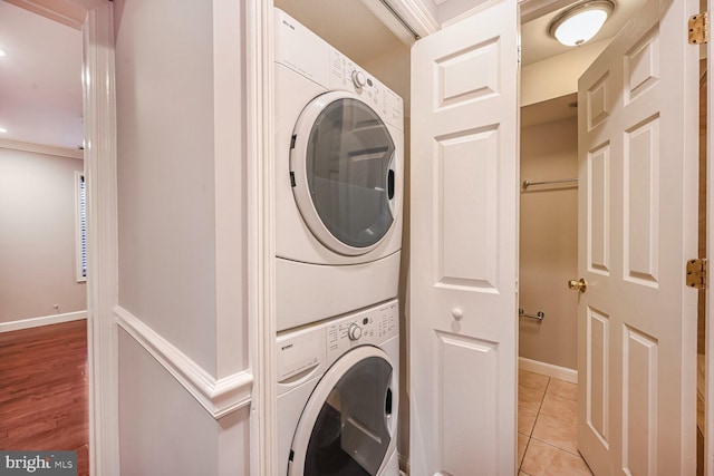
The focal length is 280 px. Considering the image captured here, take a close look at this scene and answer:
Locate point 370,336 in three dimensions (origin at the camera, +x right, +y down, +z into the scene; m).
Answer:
(0.05, 0.37, 1.07)

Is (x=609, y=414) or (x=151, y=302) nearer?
(x=151, y=302)

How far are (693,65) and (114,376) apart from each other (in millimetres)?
2332

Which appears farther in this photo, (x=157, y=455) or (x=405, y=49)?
(x=405, y=49)

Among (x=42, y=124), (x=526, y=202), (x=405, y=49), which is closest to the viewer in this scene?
(x=405, y=49)

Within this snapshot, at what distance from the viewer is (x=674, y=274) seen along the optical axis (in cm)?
87

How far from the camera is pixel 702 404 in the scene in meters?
0.96

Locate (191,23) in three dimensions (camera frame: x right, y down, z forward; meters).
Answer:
(-0.41, -0.53, 0.69)

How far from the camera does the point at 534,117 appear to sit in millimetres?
2189

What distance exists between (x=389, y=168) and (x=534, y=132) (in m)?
1.90

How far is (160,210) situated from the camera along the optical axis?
86cm

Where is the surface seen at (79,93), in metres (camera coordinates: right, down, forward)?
(-2.28, -1.19, 2.31)

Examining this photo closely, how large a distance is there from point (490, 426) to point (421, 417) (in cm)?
29

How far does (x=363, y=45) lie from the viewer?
5.00 ft

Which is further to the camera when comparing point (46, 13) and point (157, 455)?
point (46, 13)

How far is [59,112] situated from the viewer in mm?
2652

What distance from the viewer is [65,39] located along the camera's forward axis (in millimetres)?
1666

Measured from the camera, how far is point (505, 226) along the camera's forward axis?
103cm

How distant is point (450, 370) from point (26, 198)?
536cm

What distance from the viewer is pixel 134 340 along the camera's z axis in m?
1.05

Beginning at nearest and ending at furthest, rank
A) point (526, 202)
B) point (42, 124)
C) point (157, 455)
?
point (157, 455), point (526, 202), point (42, 124)

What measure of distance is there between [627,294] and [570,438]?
44.3 inches

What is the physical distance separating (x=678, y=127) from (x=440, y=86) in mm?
765
